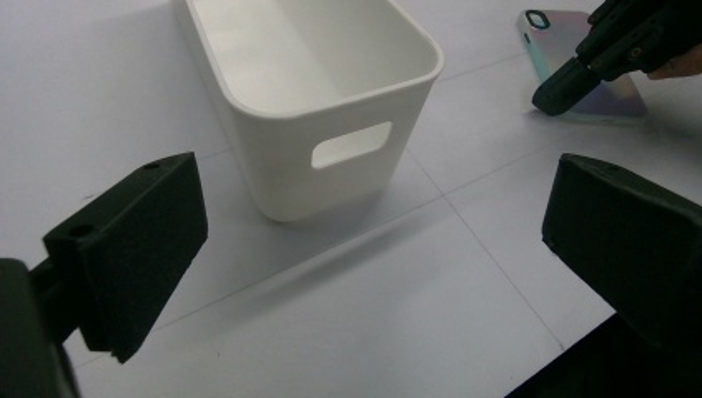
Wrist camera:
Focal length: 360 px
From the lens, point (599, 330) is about 7.8 in away.
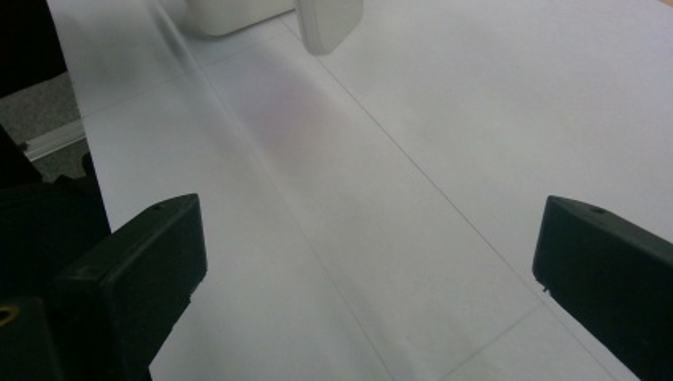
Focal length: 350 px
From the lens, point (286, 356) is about 7.3 in away.
